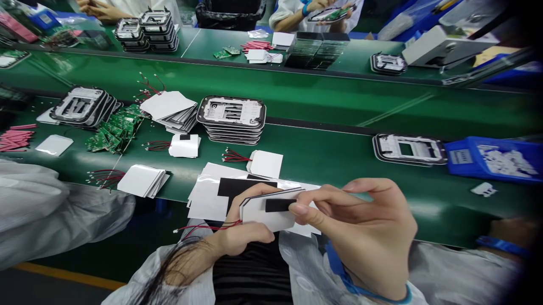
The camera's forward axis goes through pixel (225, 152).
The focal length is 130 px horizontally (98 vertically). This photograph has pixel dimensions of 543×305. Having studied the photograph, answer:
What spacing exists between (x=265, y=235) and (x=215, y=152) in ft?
0.981

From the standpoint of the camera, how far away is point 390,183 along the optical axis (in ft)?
0.373

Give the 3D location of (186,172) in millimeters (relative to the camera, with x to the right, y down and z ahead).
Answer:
(-113, 76, 382)

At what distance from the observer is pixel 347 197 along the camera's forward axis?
135mm

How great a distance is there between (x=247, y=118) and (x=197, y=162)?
21.2 cm

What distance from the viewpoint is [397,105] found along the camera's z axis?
25.39 inches

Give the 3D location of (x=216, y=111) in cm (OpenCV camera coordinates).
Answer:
(-2.3, -14.5, 35.4)

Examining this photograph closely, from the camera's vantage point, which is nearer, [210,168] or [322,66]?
[210,168]

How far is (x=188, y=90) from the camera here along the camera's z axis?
48.5cm

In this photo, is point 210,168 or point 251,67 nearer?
point 210,168

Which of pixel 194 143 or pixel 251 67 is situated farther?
pixel 251 67

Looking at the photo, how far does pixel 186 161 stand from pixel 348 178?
120.3cm

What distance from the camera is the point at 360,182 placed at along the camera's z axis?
121mm

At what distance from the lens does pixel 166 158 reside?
40.0cm

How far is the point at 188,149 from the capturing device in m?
0.384

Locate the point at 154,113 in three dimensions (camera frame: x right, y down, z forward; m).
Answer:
(-0.161, -0.119, 0.301)

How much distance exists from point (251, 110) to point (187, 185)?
31.5 centimetres

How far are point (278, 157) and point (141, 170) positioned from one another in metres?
0.365

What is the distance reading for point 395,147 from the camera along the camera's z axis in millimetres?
396

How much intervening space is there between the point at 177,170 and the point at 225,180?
146mm

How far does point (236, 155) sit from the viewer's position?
38.6cm
